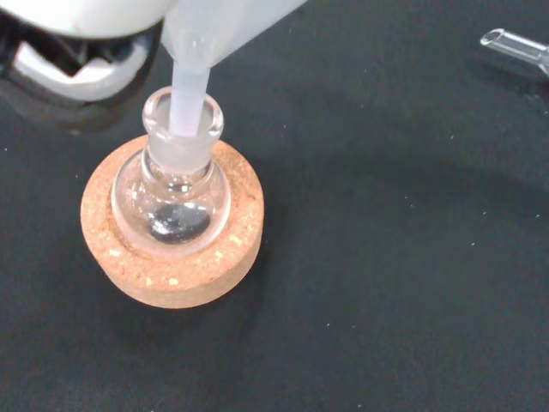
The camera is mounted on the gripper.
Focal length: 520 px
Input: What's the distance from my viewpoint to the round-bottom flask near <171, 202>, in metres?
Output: 0.212 metres
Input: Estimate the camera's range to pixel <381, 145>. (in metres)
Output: 0.285 metres
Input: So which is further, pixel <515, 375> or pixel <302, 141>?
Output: pixel <302, 141>
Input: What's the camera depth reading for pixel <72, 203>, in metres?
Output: 0.255 metres
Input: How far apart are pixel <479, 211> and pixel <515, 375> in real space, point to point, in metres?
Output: 0.081 metres
